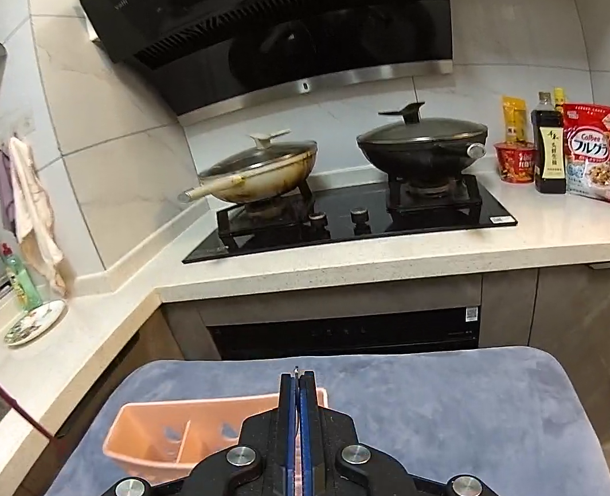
Find out if the spot at 357,172 is farther than 70 inches from the camera
no
Report the depth value at the spot at 106,353. (Unit: inches)
The camera is 22.4 inches from the spot at 106,353.
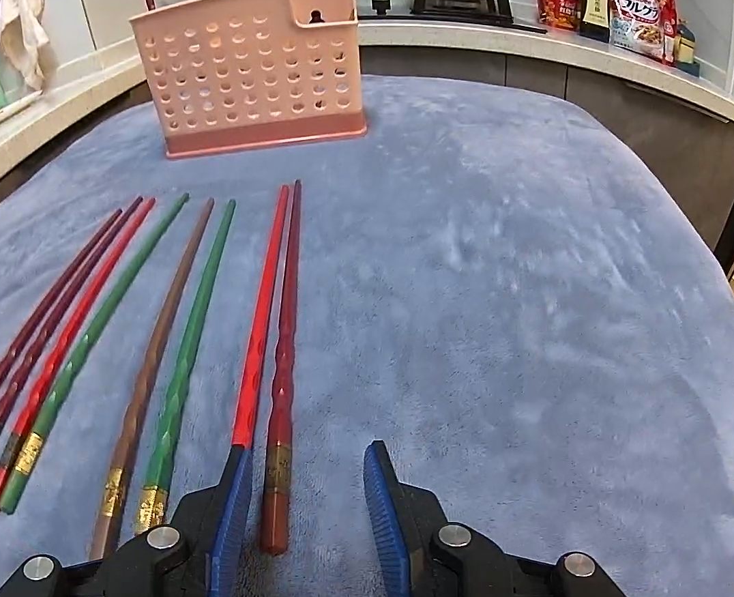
Find out if the spot at 166,181 is farther than 17 inches from the camera
no
Report the depth value at the spot at 576,37. (Unit: inches)
The camera is 29.5 inches from the spot at 576,37.
